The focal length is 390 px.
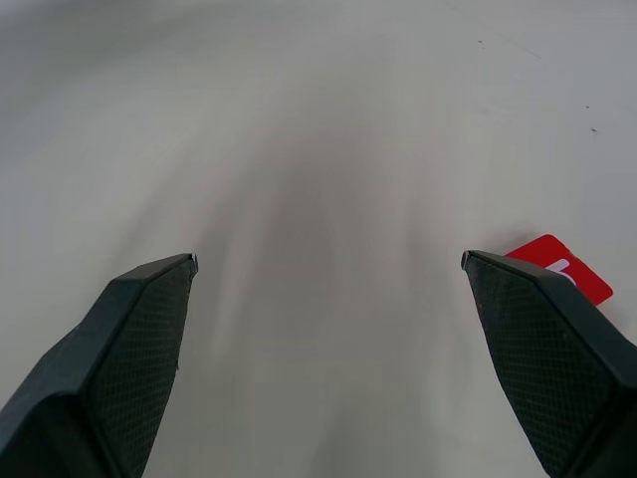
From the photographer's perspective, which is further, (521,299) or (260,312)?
(260,312)

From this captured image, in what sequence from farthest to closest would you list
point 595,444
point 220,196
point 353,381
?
1. point 220,196
2. point 353,381
3. point 595,444

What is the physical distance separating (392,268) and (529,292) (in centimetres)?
8.6

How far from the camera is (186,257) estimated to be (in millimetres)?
98

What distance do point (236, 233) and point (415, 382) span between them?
9.2cm

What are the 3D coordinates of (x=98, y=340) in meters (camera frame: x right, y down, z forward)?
(-0.033, 0.016, 0.060)

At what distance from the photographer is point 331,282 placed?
15.5cm

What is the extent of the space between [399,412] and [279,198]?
0.103 m

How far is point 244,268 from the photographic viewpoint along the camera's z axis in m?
0.158

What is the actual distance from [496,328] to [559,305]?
0.84 inches

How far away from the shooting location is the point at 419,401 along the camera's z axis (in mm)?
125

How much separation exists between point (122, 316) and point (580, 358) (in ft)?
0.241

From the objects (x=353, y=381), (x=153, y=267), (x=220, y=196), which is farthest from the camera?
(x=220, y=196)

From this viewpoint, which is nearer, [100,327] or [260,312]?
[100,327]

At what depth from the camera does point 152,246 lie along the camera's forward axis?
0.539 feet

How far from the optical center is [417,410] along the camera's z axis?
12.3 centimetres

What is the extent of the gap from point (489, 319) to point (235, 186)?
13.0 cm

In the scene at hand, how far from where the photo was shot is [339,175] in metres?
0.194

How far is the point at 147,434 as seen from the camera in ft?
0.232

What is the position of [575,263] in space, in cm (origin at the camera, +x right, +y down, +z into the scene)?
(10.1, 0.9, 15.0)

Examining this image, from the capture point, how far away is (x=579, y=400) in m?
0.061

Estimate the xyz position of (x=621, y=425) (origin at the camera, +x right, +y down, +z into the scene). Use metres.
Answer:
(0.044, 0.027, 0.056)

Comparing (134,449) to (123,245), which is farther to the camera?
(123,245)
